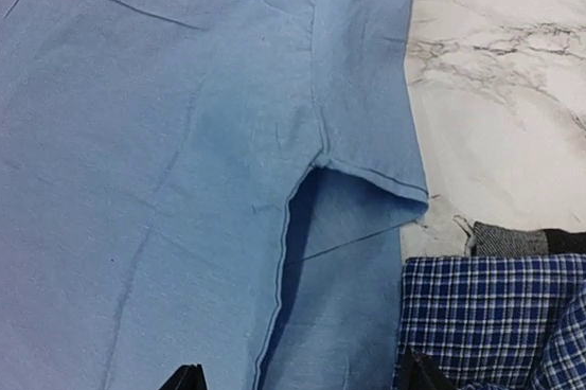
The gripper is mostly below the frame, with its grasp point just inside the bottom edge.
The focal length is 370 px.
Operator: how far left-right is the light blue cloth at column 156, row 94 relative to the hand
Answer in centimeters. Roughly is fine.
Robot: 9 cm to the left
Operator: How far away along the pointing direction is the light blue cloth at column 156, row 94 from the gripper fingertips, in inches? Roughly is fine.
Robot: approximately 7 in
